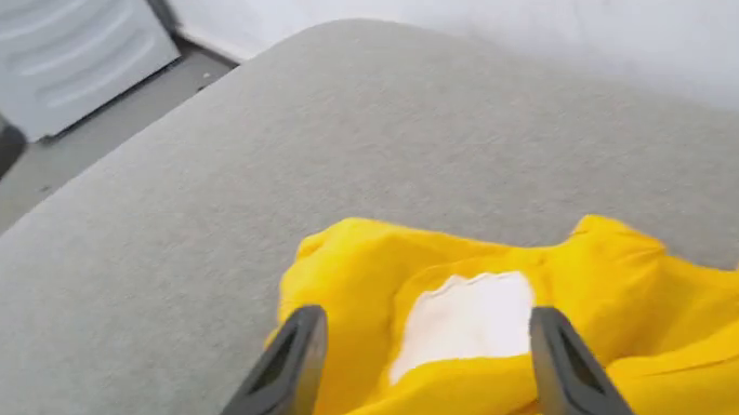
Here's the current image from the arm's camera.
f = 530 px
I need to know: is the point at (52,176) over 4 m from the camera? (Y/N) -> N
Depth to the point at (686,318), please. -> 0.187 m
The point at (371,171) and the point at (410,318): which of them is farther from the lens? -> the point at (371,171)
How much is the distance from the point at (52,176) to the point at (686,318)? -> 1.566 m
How distant is the point at (453,250) from the point at (405,78)? -> 0.205 m
